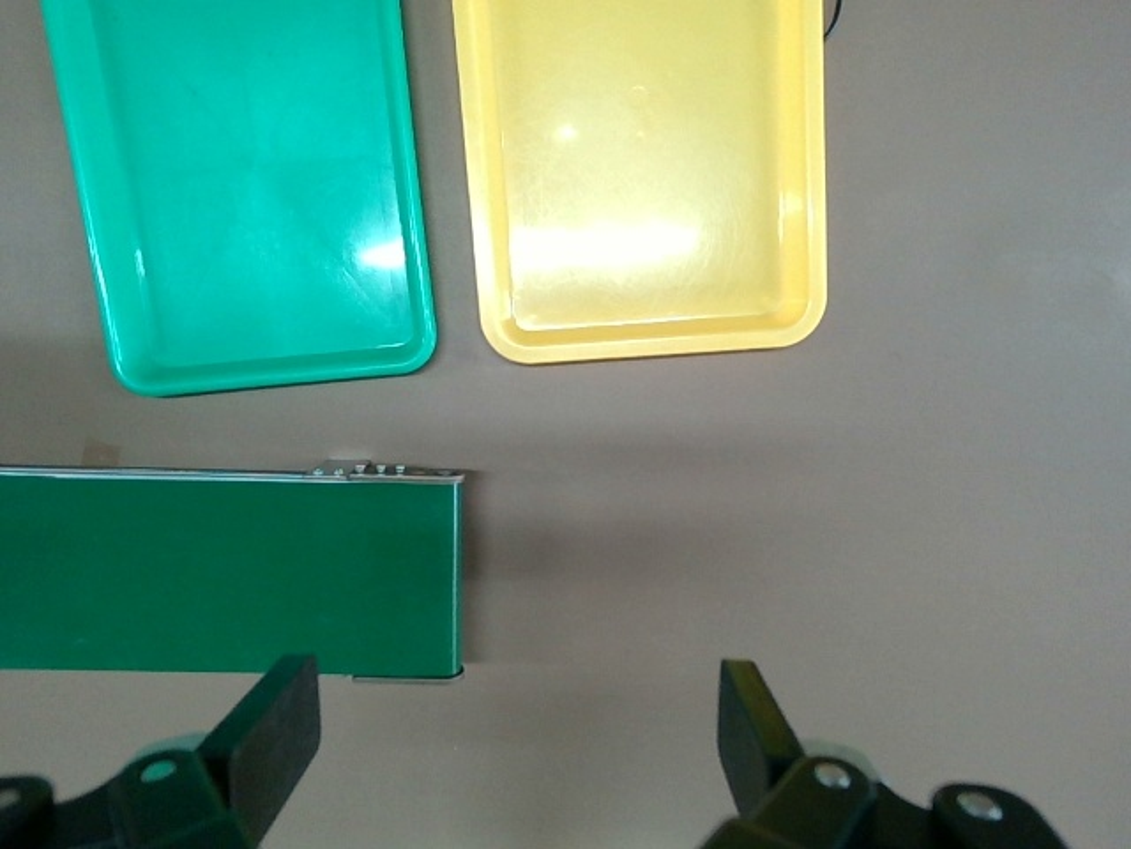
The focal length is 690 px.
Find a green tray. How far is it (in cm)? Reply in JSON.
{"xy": [241, 128], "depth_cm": 51.9}
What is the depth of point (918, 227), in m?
0.534
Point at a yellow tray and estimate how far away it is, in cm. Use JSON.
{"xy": [645, 133], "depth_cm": 52.3}
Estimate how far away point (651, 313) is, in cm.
54.4
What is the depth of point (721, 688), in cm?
14.3
